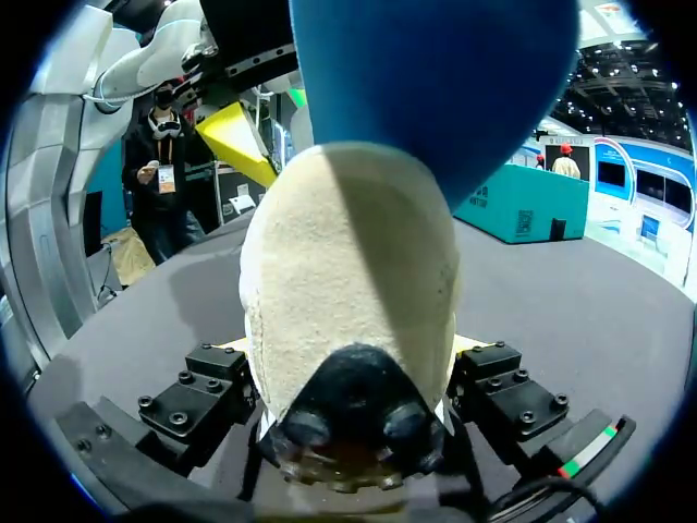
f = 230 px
Q: is pixel (386, 316) nearer to camera compared to pixel (547, 242)
True or false?
A: true
Q: Figure out the depth difference between pixel (503, 191) and the closer pixel (542, 301)
Roughly is fine. Say it as you would aloud.
A: sixteen centimetres
Q: need distance pixel (527, 309) to pixel (503, 191)
Roughly is fine. Say it as you would aloud.
A: twenty-six centimetres
Q: I'd like the distance from the camera to pixel (231, 382). Roughly is fine. Say it as you would aloud.
A: six centimetres
Q: Is the distance from the camera to pixel (199, 177) greater than the distance to pixel (527, 309)? True or false?
A: true
